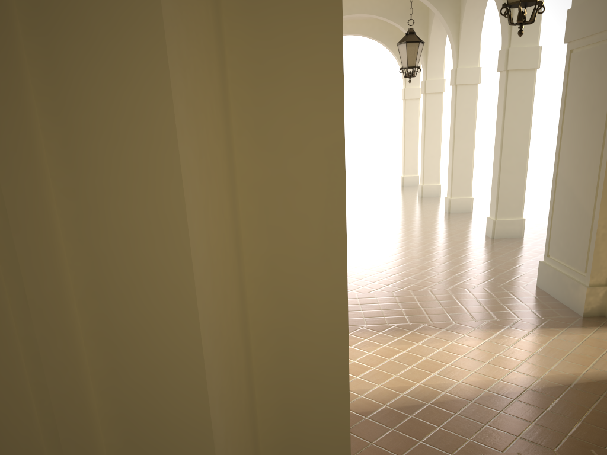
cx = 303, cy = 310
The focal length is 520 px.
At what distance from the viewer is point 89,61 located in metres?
1.11

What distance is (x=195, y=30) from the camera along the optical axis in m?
1.42

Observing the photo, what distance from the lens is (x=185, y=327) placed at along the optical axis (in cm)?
131

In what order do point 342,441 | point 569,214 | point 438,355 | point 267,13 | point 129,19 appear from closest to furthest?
point 129,19 → point 267,13 → point 342,441 → point 438,355 → point 569,214

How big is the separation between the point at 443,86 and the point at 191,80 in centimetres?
1884

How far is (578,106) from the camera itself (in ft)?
23.2

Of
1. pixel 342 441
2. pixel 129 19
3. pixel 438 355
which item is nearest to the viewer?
pixel 129 19

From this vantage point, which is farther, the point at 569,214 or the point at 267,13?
the point at 569,214

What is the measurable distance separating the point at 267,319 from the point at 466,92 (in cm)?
1445

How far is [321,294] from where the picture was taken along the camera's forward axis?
2.33 metres

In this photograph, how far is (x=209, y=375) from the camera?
1.40 metres

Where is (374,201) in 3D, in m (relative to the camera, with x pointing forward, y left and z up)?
(18.85, -2.57, 3.97)

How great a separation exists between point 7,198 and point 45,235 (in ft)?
0.50

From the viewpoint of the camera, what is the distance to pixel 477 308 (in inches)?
299

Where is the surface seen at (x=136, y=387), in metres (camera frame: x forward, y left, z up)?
(1.37, 0.44, -0.20)

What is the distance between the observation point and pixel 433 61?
17.7m

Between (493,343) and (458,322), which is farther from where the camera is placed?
(458,322)

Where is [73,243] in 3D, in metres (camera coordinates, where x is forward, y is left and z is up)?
(1.24, 0.55, 0.16)

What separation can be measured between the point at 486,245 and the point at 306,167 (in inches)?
398

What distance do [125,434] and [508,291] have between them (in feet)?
25.9

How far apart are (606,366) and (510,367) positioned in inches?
40.6

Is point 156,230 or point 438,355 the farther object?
point 438,355

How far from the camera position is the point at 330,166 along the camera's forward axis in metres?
2.15
